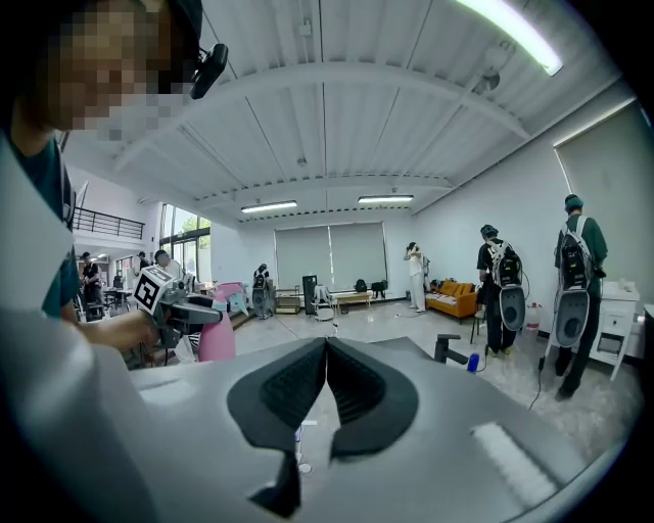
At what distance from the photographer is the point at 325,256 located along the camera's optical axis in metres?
4.977

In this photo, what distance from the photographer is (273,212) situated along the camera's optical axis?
4445 mm

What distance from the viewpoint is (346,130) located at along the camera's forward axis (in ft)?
5.326

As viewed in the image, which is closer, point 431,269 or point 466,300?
point 466,300

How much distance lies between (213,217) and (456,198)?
6148 mm

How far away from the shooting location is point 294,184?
9.230 feet

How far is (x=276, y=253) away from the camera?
16.357 feet

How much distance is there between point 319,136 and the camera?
1715 mm

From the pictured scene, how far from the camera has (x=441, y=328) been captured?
2.359m

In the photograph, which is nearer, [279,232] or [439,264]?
[439,264]

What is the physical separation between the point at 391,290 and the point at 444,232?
7.780 feet

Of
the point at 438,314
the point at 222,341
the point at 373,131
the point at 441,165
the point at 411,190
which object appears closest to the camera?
the point at 222,341

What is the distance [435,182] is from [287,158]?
3.028 m

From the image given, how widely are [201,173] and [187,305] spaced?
297.5 centimetres

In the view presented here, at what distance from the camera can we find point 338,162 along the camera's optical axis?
2334mm

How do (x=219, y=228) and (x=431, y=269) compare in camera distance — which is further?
(x=219, y=228)

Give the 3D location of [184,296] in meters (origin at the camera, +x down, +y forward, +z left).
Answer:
(0.079, 0.265, 0.314)

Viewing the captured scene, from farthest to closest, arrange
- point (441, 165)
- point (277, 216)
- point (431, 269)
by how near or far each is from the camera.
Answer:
point (277, 216) → point (431, 269) → point (441, 165)

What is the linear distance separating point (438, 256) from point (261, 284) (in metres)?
4.898

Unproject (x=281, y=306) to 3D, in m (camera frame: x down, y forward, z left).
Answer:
(1.407, 4.532, 1.391)

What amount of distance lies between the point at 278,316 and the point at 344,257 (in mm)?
2715

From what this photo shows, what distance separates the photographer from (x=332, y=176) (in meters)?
2.748

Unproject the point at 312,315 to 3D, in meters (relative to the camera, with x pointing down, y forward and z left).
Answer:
(1.509, 4.165, 0.411)
